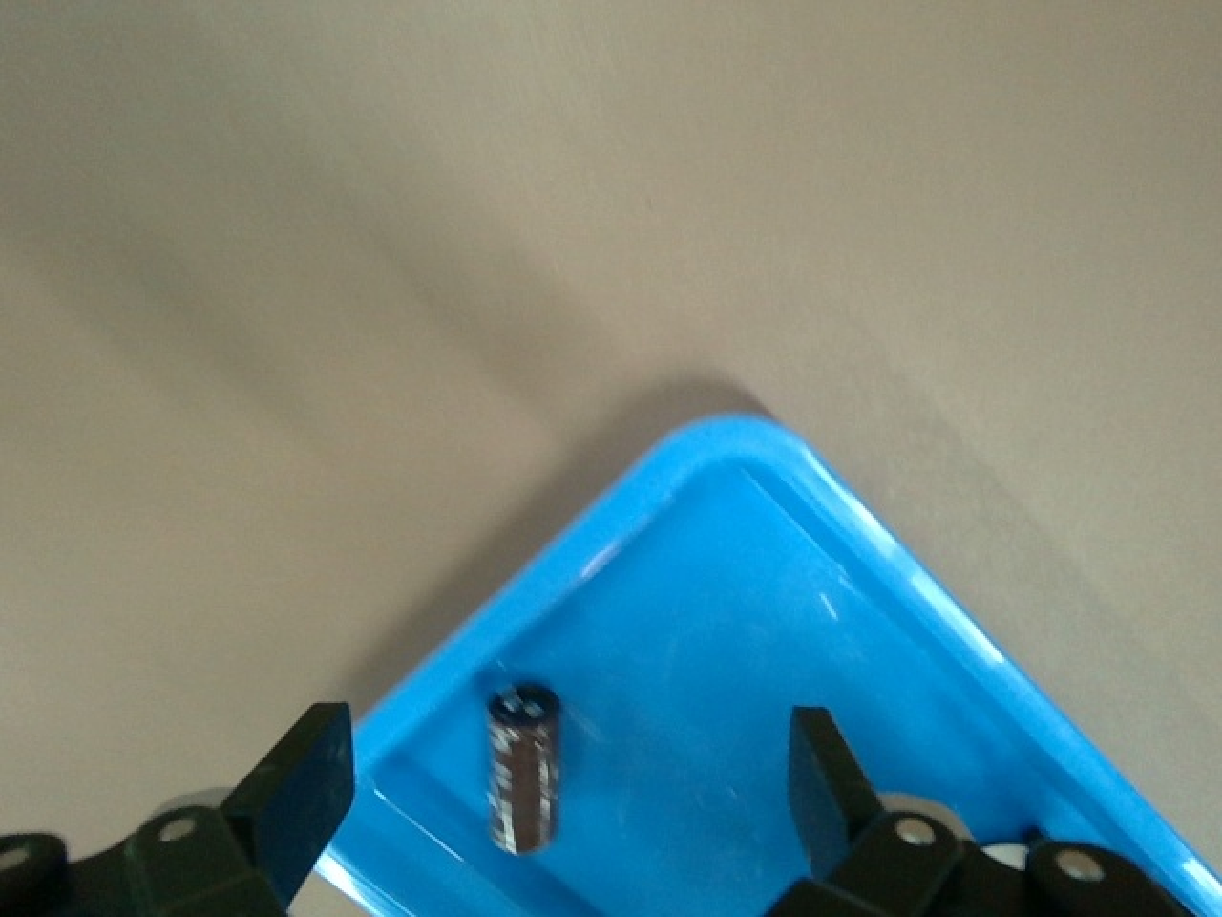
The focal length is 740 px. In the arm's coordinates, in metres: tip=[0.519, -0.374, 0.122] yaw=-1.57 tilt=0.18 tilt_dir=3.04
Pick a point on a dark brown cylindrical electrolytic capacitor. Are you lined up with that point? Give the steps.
Dark brown cylindrical electrolytic capacitor: pixel (524, 715)
Going straight down, the gripper lands at: (591, 573)
Error right in the image ≈ -0.030 m
Error up in the image ≈ -0.068 m
Image right, in the arm's axes = (cos(yaw), sin(yaw)) = (cos(-1.57), sin(-1.57)) = (0.001, -1.000)
Image up, in the arm's axes = (-sin(yaw), cos(yaw)) = (1.000, 0.001)
Move = error right * image right + error up * image up = -0.030 * (0.001, -1.000) + (-0.068) * (1.000, 0.001) = (-0.068, 0.030) m
New position = tip + move = (0.519, -0.374) + (-0.068, 0.030) = (0.451, -0.344) m
Distance to move = sqrt((-0.068)^2 + 0.030^2) = 0.074 m
Lined up (within 0.02 m)? 0.074 >= 0.02, so no
